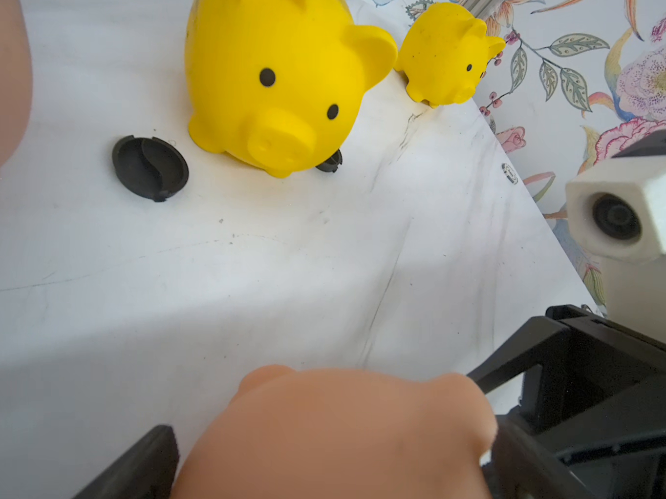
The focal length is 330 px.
Operator: Teleop question: on the wrist feed, do I drive up or down to aim at the yellow piggy bank @ (x=283, y=65)?
Robot: The gripper, to aim squarely at the yellow piggy bank @ (x=283, y=65), must move in the image up.
Operator: The yellow piggy bank @ (x=283, y=65), left or right of the fingertips, and how much?
Robot: The lateral move that lines the hand up with the yellow piggy bank @ (x=283, y=65) is 2.4 centimetres to the left.
Operator: What's the approach distance from the fingertips to the yellow piggy bank @ (x=283, y=65)?
Robot: Along where the gripper points, the separation between its tips and the yellow piggy bank @ (x=283, y=65) is 10.9 centimetres.
